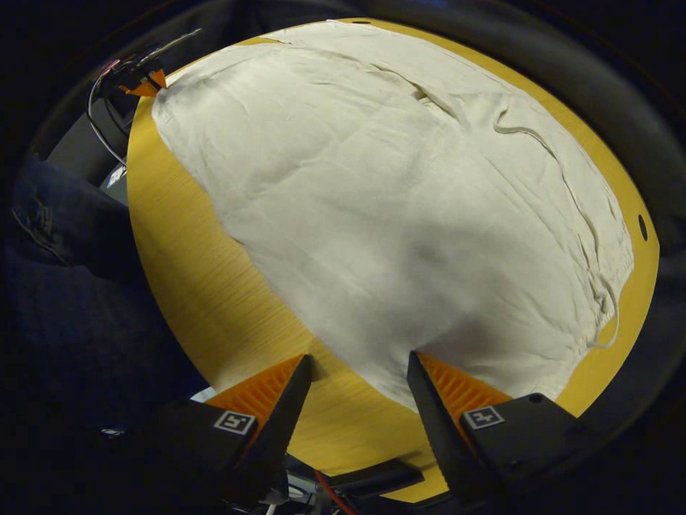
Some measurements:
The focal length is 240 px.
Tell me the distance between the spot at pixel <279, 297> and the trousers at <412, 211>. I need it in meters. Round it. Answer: 0.10 m
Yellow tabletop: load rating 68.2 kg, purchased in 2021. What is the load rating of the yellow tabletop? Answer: 68.2 kg
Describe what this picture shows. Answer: A cream fabric item with a cord lies spread over a yellow tabletop, with orange-and-black gripper fingers at the bottom and another gripper at the upper left.
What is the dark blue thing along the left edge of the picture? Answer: It looks like denim clothing, probably a person's jeans.
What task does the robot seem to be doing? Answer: Spreading or folding fabric
